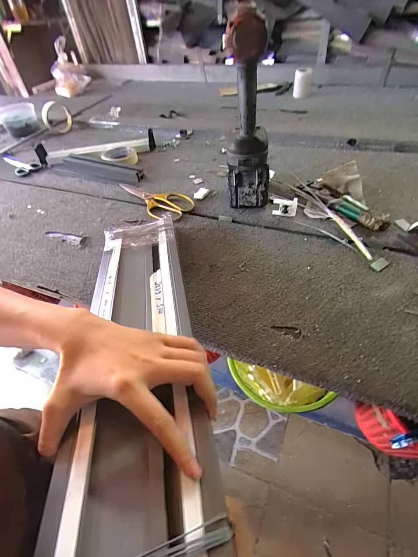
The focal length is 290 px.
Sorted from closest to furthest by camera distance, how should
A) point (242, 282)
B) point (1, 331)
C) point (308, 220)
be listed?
1. point (1, 331)
2. point (242, 282)
3. point (308, 220)

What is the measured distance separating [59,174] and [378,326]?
822 millimetres

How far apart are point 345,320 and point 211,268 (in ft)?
0.708

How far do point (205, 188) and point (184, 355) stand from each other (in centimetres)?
48.8

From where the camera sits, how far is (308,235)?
1.713 ft

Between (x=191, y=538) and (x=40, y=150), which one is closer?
(x=191, y=538)

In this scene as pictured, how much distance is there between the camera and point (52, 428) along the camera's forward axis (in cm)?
22.5

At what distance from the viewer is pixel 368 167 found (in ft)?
2.198

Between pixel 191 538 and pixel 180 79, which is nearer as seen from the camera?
pixel 191 538

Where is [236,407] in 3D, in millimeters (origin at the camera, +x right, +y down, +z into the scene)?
(133, 625, 1393)

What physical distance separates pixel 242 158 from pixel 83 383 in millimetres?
443

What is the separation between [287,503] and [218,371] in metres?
0.564

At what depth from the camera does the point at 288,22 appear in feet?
4.919

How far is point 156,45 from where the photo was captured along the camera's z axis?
1903mm

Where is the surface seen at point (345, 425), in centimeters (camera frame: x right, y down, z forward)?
(51.3, 55.4, 108.0)

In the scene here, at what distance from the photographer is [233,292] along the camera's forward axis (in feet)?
1.464

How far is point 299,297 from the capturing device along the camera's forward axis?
429mm

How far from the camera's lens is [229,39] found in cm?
41.5

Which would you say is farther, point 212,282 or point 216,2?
point 216,2

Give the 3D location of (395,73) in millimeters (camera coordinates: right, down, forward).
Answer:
(949, -1037, 1502)

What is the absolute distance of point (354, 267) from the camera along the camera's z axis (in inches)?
18.08

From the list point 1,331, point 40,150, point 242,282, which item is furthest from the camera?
point 40,150

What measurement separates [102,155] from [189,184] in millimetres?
287
